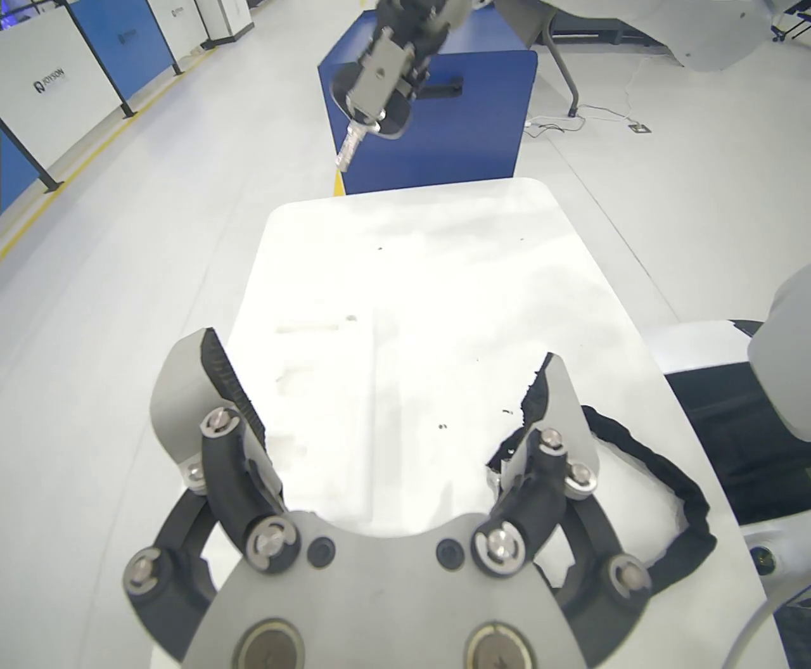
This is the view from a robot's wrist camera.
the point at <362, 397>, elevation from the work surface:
3.5cm
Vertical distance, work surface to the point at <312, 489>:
3.4cm
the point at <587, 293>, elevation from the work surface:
0.0cm
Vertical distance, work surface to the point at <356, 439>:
3.5cm
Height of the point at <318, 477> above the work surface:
3.3cm
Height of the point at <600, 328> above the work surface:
0.0cm
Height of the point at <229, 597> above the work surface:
29.7cm
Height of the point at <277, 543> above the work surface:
29.6cm
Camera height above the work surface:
36.3cm
